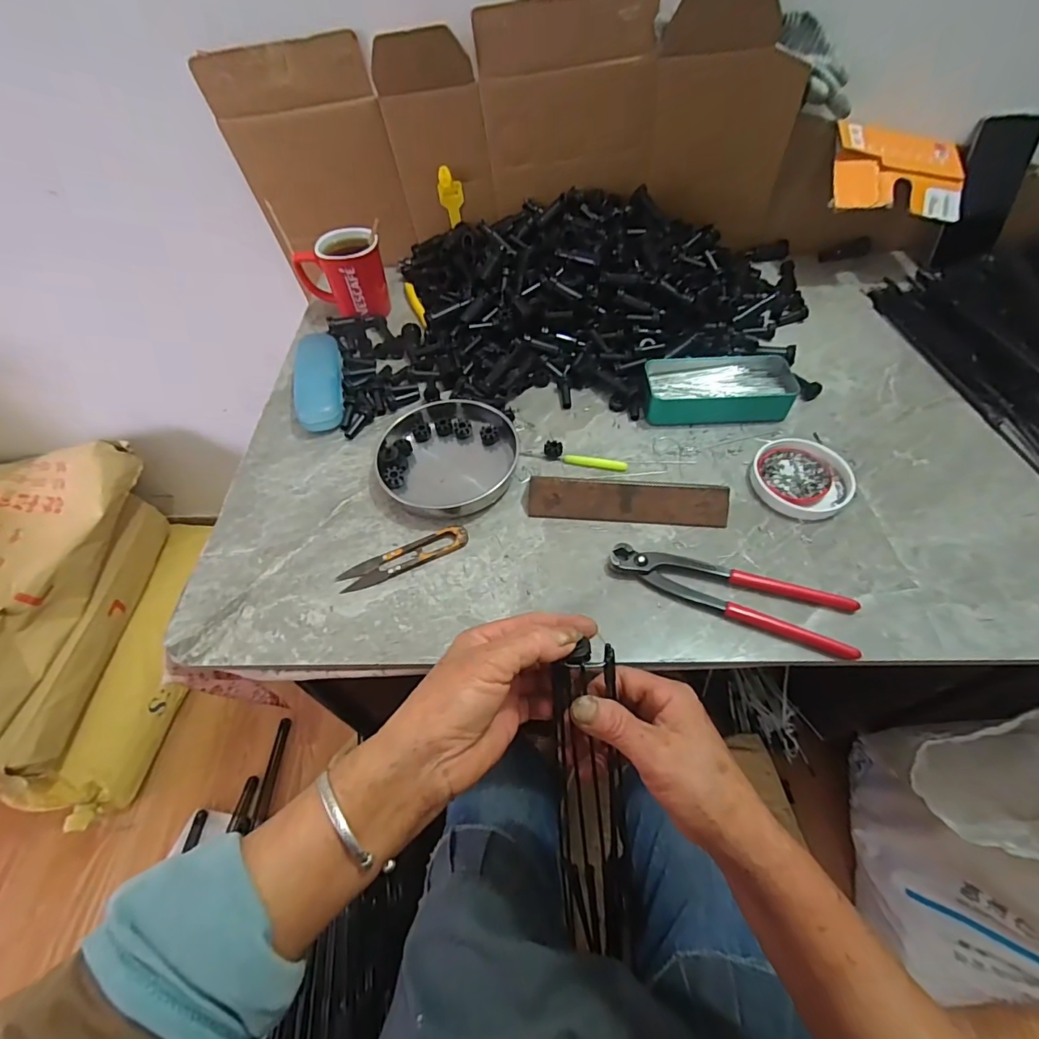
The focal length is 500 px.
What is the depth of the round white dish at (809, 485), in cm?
47.8
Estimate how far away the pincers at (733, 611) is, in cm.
41.7
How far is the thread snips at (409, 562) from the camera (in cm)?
44.7
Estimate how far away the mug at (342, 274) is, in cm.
63.7
